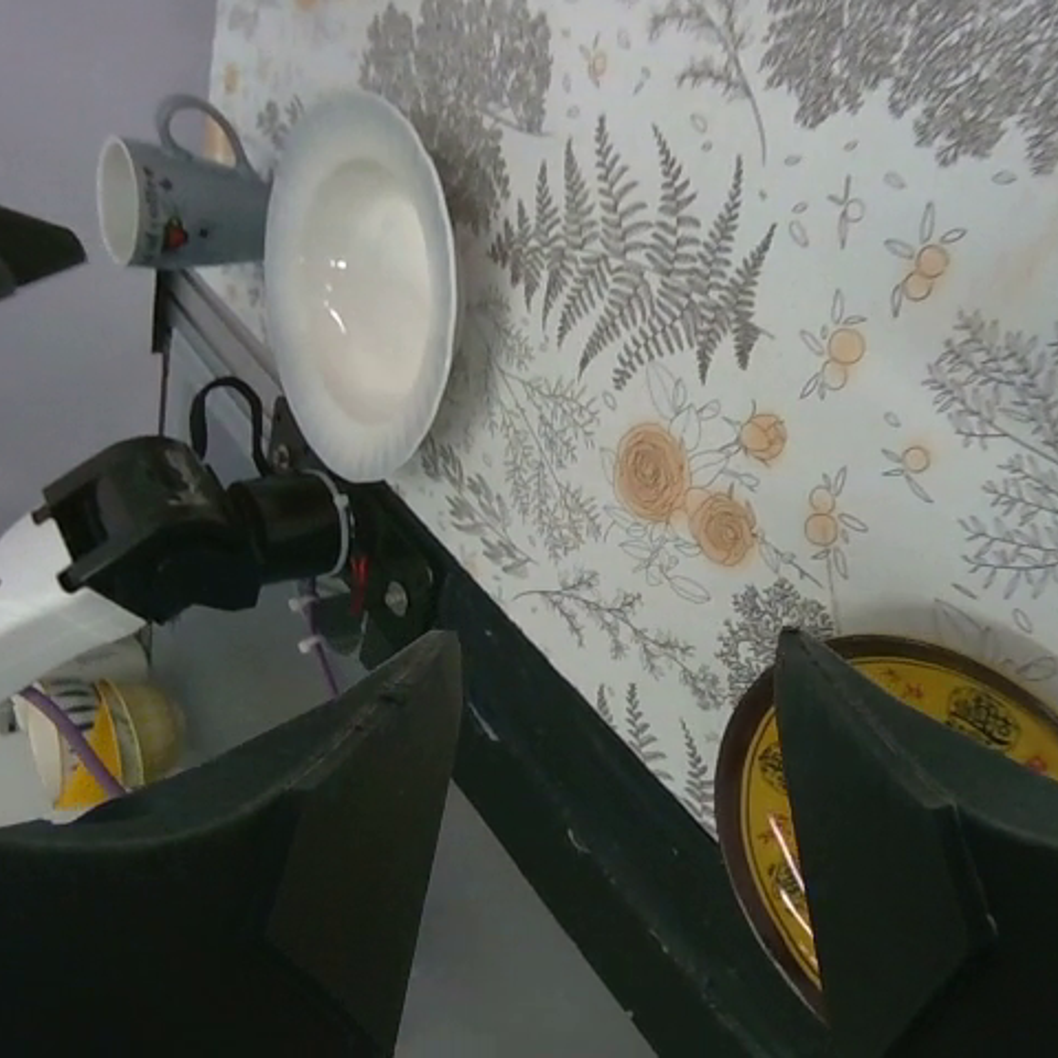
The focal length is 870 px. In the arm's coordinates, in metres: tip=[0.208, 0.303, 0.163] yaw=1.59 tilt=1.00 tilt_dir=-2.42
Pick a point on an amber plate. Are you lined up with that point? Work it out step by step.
Amber plate: at (959, 693)
Where the gripper would land, going straight down: (987, 539)
Error right in the image ≈ -0.002 m
Error up in the image ≈ -0.047 m
Image right, in the arm's axes = (cos(yaw), sin(yaw)) = (cos(1.59), sin(1.59)) = (-0.019, 1.000)
Image up, in the arm's axes = (-sin(yaw), cos(yaw)) = (-1.000, -0.019)
Move = error right × image right + error up × image up = -0.002 × (-0.019, 1.000) + (-0.047) × (-1.000, -0.019) = (0.047, -0.001) m
New position = tip + move = (0.208, 0.303) + (0.047, -0.001) = (0.255, 0.302) m
Distance to move = √(0.047² + (-0.001)²) = 0.047 m
Lined up (within 0.02 m)? 0.047 ≥ 0.02, so no
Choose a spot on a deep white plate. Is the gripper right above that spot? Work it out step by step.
Deep white plate: at (362, 265)
Where the gripper would land, going straight down: (987, 539)
Error right in the image ≈ -0.323 m
Error up in the image ≈ 0.107 m
Image right, in the arm's axes = (cos(yaw), sin(yaw)) = (cos(1.59), sin(1.59)) = (-0.019, 1.000)
Image up, in the arm's axes = (-sin(yaw), cos(yaw)) = (-1.000, -0.019)
Move = error right × image right + error up × image up = -0.323 × (-0.019, 1.000) + 0.107 × (-1.000, -0.019) = (-0.101, -0.325) m
New position = tip + move = (0.208, 0.303) + (-0.101, -0.325) = (0.107, -0.022) m
Distance to move = √((-0.101)² + (-0.325)²) = 0.340 m
Lined up (within 0.02 m)? 0.340 ≥ 0.02, so no
